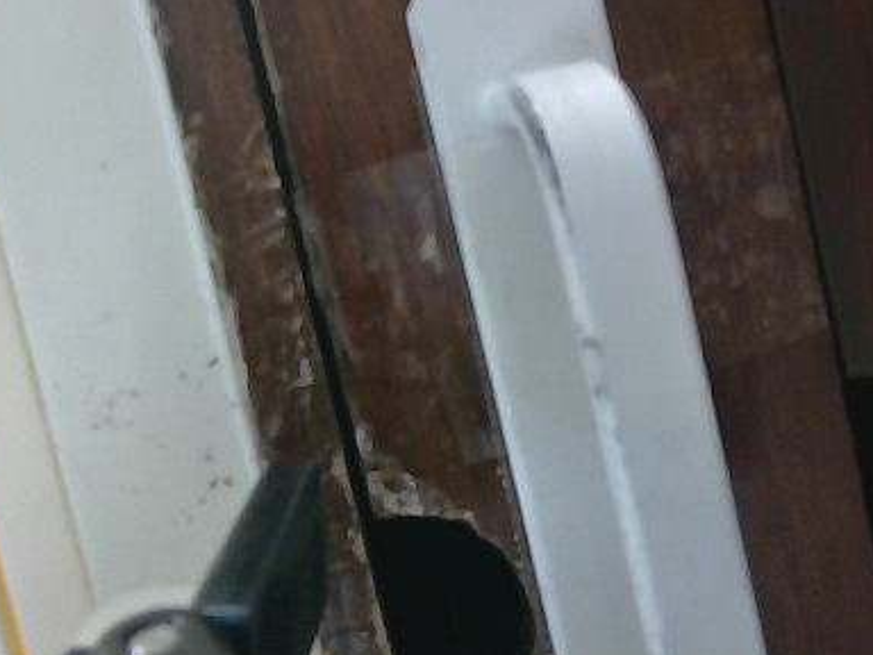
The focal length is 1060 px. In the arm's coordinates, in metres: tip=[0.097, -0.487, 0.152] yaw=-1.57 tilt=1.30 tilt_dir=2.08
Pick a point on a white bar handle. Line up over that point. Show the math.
White bar handle: at (544, 144)
Spot straight below the gripper: (610, 465)
Gap right in the picture ≈ -0.010 m
Gap up in the picture ≈ 0.053 m
Picture right, in the arm's axes = (cos(yaw), sin(yaw)) = (cos(-1.57), sin(-1.57)) = (0.001, -1.000)
Picture up, in the arm's axes = (-sin(yaw), cos(yaw)) = (1.000, 0.001)
Move = gap right · picture right + gap up · picture up = -0.010 · (0.001, -1.000) + 0.053 · (1.000, 0.001) = (0.053, 0.010) m
New position = tip + move = (0.097, -0.487) + (0.053, 0.010) = (0.150, -0.477) m
Length of the move = √(0.053² + 0.010²) = 0.054 m
Lined up before the move (within 0.02 m)? 0.054 ≥ 0.02, so no
